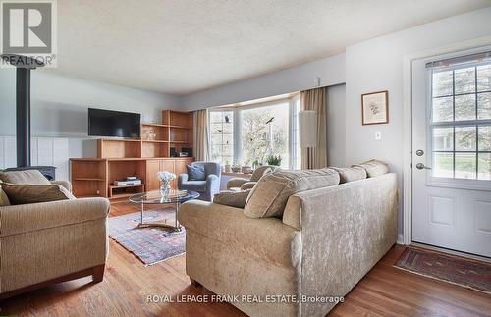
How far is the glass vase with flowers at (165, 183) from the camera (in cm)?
332.4
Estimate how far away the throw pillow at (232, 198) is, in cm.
160.4
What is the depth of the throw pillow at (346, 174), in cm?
192.2
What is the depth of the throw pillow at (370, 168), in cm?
246.7
